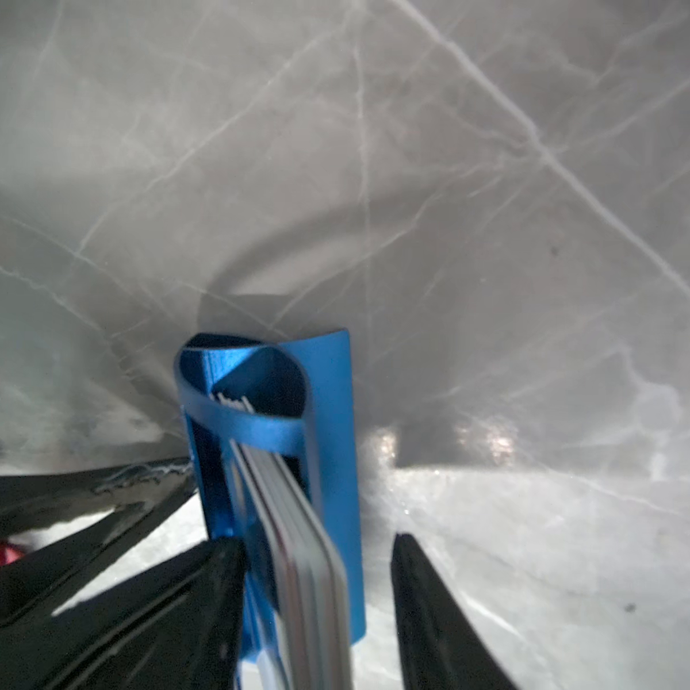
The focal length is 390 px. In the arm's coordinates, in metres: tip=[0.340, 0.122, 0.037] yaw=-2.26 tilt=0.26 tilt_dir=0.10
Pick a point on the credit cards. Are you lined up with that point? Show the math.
Credit cards: pixel (301, 574)
Where the gripper would land: (310, 557)
Error right in the image ≈ 0.002 m
Error up in the image ≈ 0.018 m, after correcting for the viewing angle (in raw pixels, the point is below the landing spot)
Image right, in the arm's axes = (cos(yaw), sin(yaw)) = (cos(-2.26), sin(-2.26)) = (-0.636, -0.772)
Image up, in the arm's axes = (-sin(yaw), cos(yaw)) = (0.772, -0.636)
Move = error right × image right + error up × image up = 0.002 × (-0.636, -0.772) + 0.018 × (0.772, -0.636) = (0.013, -0.013) m
Goal = tip + move = (0.340, 0.122) + (0.013, -0.013) = (0.353, 0.109) m
Length of the move = √(0.013² + (-0.013)²) = 0.018 m
Lined up (within 0.02 m)? 0.018 < 0.02, so yes
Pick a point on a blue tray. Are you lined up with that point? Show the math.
Blue tray: pixel (331, 406)
Where the gripper would land: (310, 557)
Error right in the image ≈ 0.001 m
Error up in the image ≈ 0.028 m
Image right, in the arm's axes = (cos(yaw), sin(yaw)) = (cos(-2.26), sin(-2.26)) = (-0.636, -0.772)
Image up, in the arm's axes = (-sin(yaw), cos(yaw)) = (0.772, -0.636)
Move = error right × image right + error up × image up = 0.001 × (-0.636, -0.772) + 0.028 × (0.772, -0.636) = (0.021, -0.019) m
Goal = tip + move = (0.340, 0.122) + (0.021, -0.019) = (0.361, 0.103) m
Length of the move = √(0.021² + (-0.019)²) = 0.028 m
Lined up (within 0.02 m)? 0.028 ≥ 0.02, so no
